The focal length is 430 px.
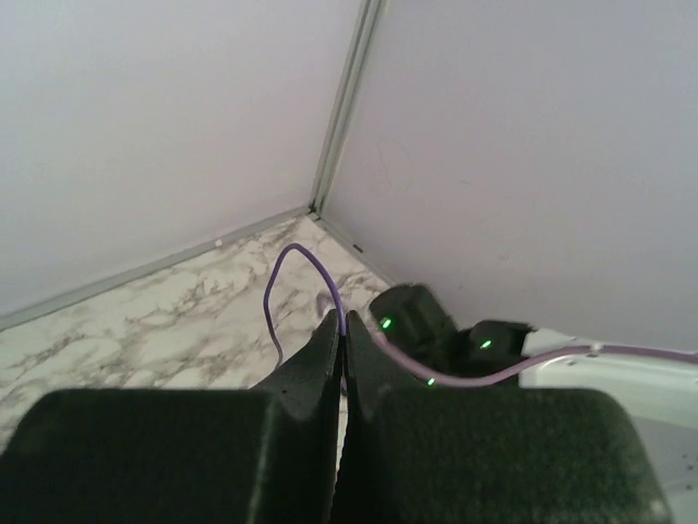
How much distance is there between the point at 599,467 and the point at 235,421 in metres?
0.027

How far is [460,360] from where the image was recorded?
427mm

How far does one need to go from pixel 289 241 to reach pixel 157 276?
0.284m

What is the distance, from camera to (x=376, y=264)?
3.416 feet

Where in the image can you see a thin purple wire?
(293, 246)

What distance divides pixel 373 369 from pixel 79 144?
0.642 metres

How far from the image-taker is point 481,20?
26.80 inches

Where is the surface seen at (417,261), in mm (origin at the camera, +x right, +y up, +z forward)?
(153, 5, 954)

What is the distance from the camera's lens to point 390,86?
0.838 m

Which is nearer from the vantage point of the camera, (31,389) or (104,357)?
(31,389)

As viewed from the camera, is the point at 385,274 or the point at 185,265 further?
the point at 385,274

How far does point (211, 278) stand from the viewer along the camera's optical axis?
805mm

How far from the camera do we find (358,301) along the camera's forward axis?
86.6 centimetres

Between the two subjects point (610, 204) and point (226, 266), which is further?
point (226, 266)

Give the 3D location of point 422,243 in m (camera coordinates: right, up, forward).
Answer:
(0.160, 0.042, 0.927)

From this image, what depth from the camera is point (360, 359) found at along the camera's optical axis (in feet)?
0.318

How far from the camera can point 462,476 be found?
3.0 centimetres

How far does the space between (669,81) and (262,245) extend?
2.390 ft
